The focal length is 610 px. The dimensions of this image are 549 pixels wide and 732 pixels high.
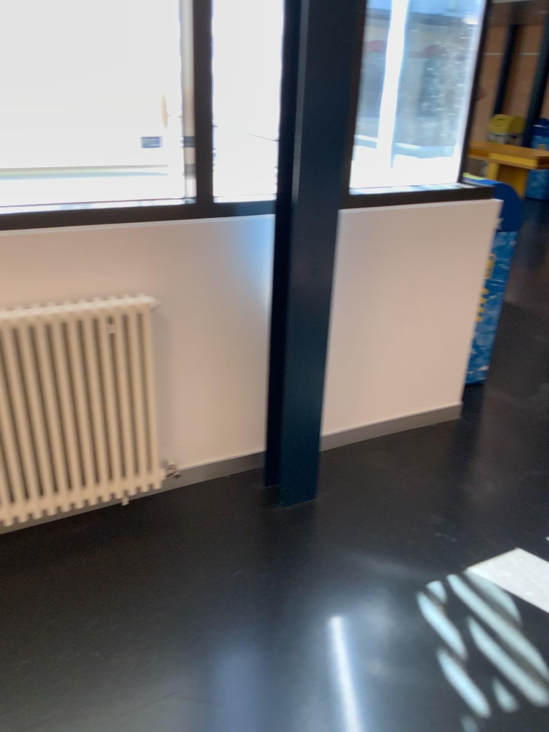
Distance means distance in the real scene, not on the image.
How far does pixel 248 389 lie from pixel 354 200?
0.83m

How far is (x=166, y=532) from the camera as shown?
2.20 m

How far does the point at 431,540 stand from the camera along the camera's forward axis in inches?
86.5

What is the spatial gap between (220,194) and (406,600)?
147 cm

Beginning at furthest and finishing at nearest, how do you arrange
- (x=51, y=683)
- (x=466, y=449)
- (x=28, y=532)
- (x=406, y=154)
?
1. (x=466, y=449)
2. (x=406, y=154)
3. (x=28, y=532)
4. (x=51, y=683)

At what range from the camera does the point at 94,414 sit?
6.80ft

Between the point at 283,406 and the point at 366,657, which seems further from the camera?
the point at 283,406

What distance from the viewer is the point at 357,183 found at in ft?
7.72

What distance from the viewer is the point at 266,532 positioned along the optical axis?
7.25 feet

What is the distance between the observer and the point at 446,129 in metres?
2.52

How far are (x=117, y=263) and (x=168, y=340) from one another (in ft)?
1.13

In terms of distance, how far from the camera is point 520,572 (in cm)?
209

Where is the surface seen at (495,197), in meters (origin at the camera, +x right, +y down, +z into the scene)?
(1.05, -0.76, 2.87)

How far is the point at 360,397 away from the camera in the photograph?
2.76 meters

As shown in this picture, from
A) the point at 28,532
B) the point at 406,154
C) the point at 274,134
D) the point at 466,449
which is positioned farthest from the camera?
the point at 466,449

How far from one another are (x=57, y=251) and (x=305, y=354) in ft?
2.89

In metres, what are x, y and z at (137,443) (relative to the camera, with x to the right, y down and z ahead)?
(-0.49, 0.31, 2.19)

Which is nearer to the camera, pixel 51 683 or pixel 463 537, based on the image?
pixel 51 683

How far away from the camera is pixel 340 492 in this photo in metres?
2.43

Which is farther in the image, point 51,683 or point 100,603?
point 100,603

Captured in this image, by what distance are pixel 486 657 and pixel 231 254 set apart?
1.50 m

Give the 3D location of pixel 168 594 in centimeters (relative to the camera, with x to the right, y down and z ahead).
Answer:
(-33, 75, 193)

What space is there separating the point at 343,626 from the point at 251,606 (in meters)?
0.29
